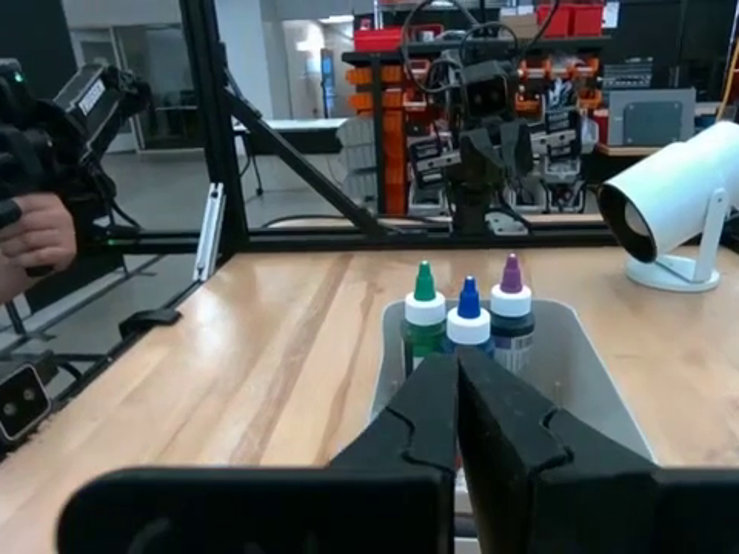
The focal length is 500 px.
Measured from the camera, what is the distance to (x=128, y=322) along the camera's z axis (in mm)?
561

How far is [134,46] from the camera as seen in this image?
442.3 centimetres

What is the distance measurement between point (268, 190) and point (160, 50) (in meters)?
2.05

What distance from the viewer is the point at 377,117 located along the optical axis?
2492 millimetres

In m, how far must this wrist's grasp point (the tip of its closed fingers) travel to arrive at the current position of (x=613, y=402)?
0.19

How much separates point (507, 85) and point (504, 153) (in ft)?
0.26

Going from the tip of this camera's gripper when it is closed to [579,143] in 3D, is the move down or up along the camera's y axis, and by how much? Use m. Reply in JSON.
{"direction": "up", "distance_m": 0.162}

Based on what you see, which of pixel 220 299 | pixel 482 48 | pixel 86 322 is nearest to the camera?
pixel 482 48

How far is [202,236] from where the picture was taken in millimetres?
710

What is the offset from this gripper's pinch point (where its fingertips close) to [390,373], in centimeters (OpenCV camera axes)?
(-0.3, 5.0, 24.9)

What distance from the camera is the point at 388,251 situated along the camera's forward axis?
739mm

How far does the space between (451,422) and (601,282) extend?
0.58 metres

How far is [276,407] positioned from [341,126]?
96.82 inches

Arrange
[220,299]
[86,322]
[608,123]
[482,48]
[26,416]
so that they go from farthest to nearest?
1. [86,322]
2. [608,123]
3. [220,299]
4. [482,48]
5. [26,416]

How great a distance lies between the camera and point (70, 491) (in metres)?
0.33

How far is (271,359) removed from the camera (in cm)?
47.1

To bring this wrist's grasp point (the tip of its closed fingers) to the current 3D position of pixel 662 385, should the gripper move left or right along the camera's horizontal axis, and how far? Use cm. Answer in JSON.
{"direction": "right", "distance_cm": 21.9}

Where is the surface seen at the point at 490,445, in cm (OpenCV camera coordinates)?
(1.9, 2.6, 7.5)

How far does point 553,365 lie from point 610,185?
288 mm

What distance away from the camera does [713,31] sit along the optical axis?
3.92m

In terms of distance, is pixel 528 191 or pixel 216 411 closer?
pixel 216 411

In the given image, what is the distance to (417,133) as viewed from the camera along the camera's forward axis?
7.974 ft

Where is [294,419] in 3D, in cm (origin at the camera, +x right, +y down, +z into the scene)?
(-5.6, 10.9, 38.6)

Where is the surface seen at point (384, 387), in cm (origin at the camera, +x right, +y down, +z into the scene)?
(1.1, 7.6, 34.6)

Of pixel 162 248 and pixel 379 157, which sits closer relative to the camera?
pixel 162 248

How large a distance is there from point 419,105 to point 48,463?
88.11 inches

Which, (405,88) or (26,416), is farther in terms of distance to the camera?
(405,88)
